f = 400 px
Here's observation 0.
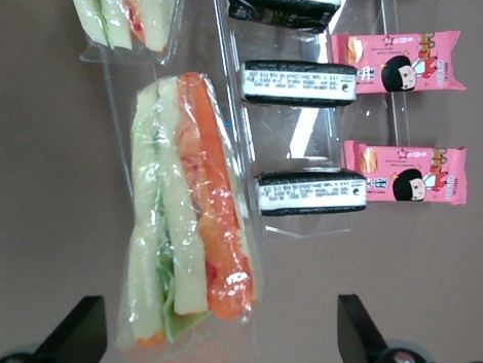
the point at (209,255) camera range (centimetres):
16.8
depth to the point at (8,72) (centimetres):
37.4
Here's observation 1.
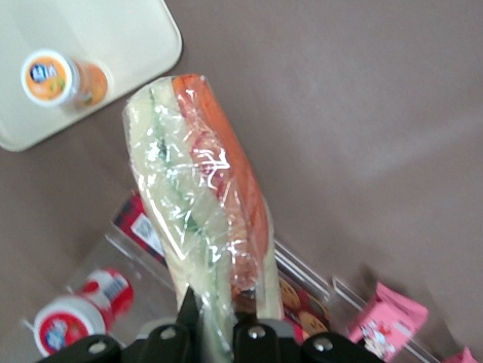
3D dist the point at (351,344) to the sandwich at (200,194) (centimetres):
7.2
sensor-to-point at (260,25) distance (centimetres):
43.6
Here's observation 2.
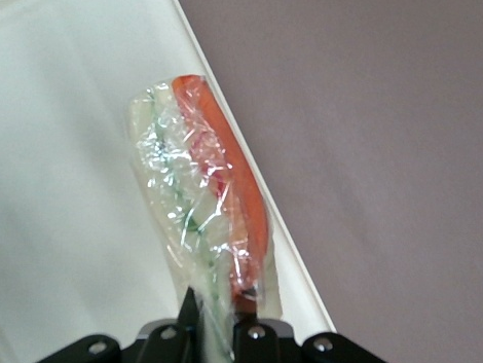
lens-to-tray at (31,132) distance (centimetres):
31.4
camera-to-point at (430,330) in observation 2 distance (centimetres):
32.5
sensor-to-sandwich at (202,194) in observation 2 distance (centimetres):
15.8
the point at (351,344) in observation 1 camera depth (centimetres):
10.4
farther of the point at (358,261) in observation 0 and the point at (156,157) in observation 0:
point at (358,261) in observation 0
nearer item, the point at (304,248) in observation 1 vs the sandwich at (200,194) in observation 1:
sandwich at (200,194) in observation 1
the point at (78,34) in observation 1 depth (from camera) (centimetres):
46.2
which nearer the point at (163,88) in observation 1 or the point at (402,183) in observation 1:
point at (163,88) in observation 1
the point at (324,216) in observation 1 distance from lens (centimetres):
46.1
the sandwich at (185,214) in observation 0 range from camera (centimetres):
17.7
